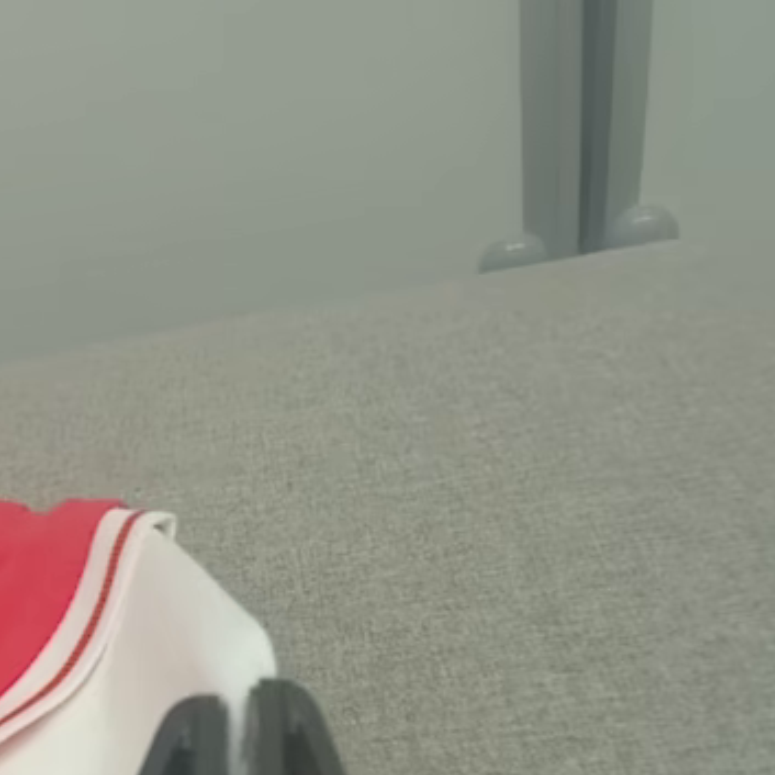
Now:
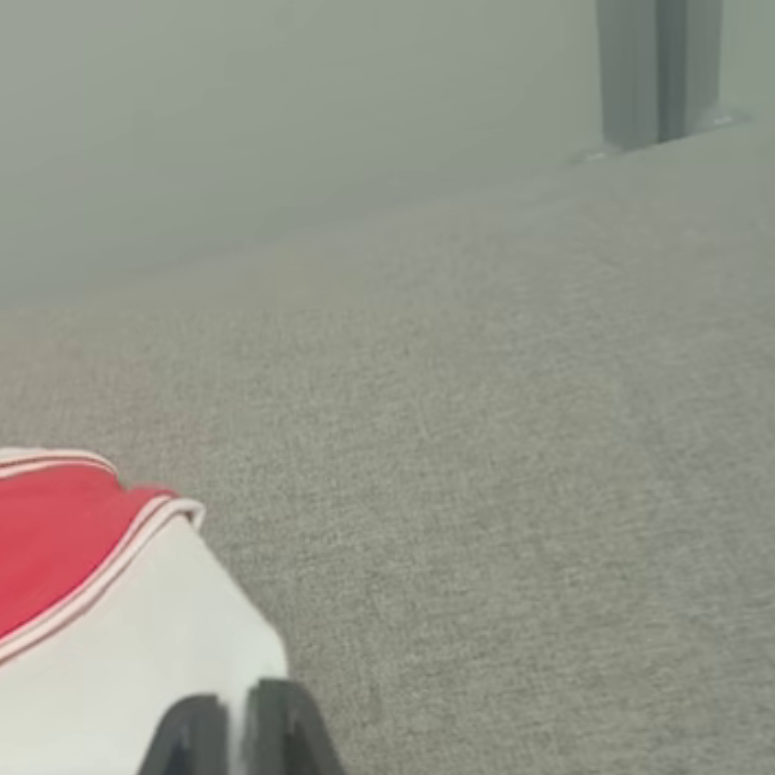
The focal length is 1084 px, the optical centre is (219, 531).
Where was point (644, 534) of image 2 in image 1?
[527, 738]
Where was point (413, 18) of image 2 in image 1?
[338, 101]
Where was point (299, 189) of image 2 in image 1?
[216, 264]
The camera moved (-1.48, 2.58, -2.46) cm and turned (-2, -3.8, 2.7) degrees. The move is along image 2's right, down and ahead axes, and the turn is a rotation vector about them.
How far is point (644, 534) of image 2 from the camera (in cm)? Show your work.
Same point in image 1: (527, 738)
Lens distortion: small
Without the rotation = (527, 738) rotated by (2, 3.8, -2.7) degrees = (613, 686)
Shift in y = 686 − 534 = 152 px
Pixels from centre = 686 − 531 = 155 px
Depth = (focal length × move down − pixels from centre × move ahead) ÷ shift = (1084 × 2.58 − 155 × (-2.46)) ÷ 152 = (2796.72 − (-381.3)) ÷ 152 = 3178.02 ÷ 152 = 20.9 cm
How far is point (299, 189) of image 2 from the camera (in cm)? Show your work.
Same point in image 1: (216, 264)
Lens distortion: small
Without the rotation = (216, 264) rotated by (2, 3.8, -2.7) degrees = (275, 222)
Shift in y = 222 − 189 = 33 px
Pixels from centre = 222 − 531 = -309 px
Depth = (focal length × move down − pixels from centre × move ahead) ÷ shift = (1084 × 2.58 − (-309) × (-2.46)) ÷ 33 = (2796.72 − 760.14) ÷ 33 = 2036.58 ÷ 33 = 61.7 cm
